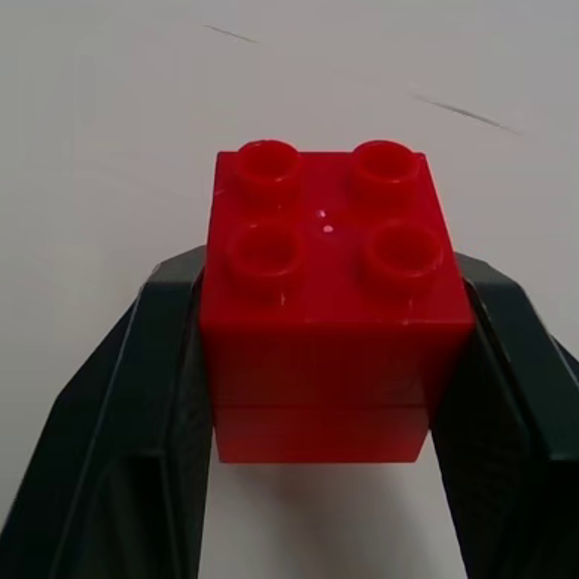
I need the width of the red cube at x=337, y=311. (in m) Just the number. 0.031
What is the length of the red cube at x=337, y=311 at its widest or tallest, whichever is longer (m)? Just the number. 0.046
